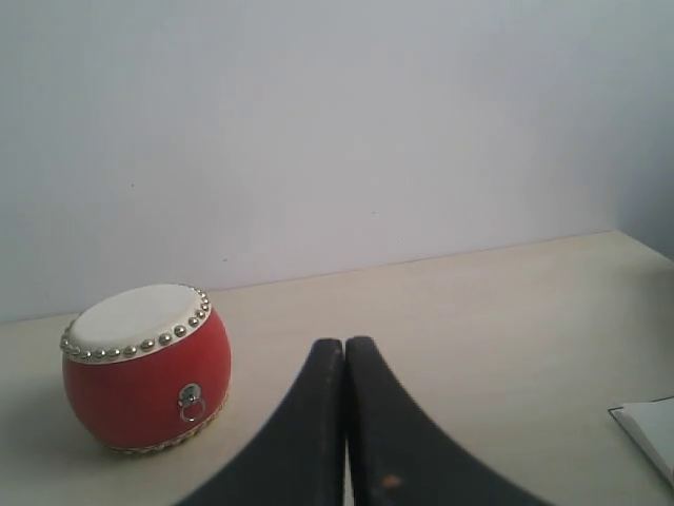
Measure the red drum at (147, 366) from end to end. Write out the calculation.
Actual size ≈ 14.1 cm
Opposite edges: (126, 292), (170, 445)
Size in the image = √((170 - 126)² + (445 - 292)²) = 159 px
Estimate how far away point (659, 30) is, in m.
0.623
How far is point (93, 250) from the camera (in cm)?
67.9
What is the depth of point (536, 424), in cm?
40.9
